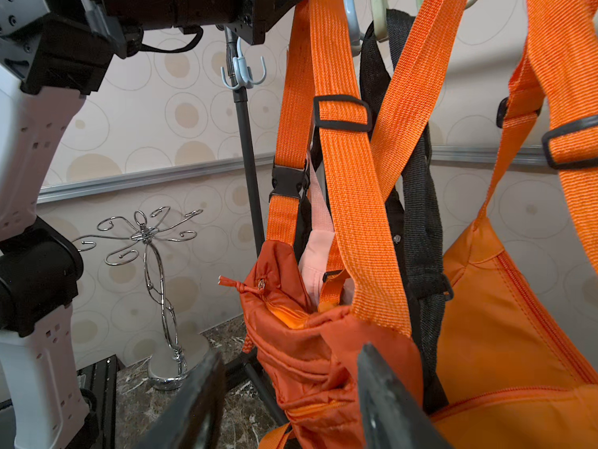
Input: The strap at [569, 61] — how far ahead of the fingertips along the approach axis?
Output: Roughly 90 mm.
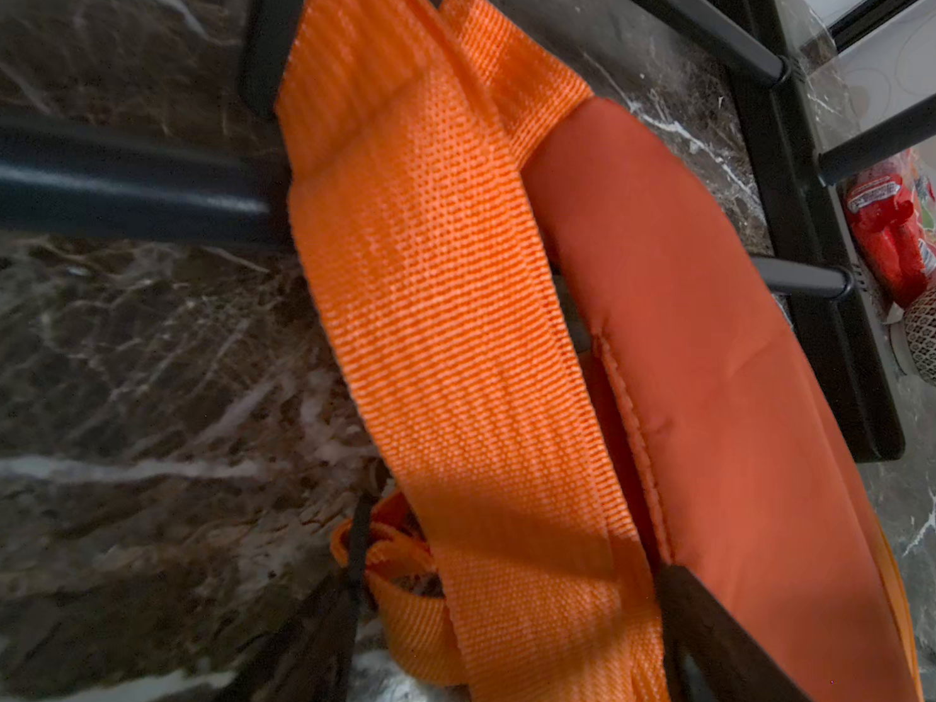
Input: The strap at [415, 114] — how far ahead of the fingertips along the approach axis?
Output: Roughly 29 mm.
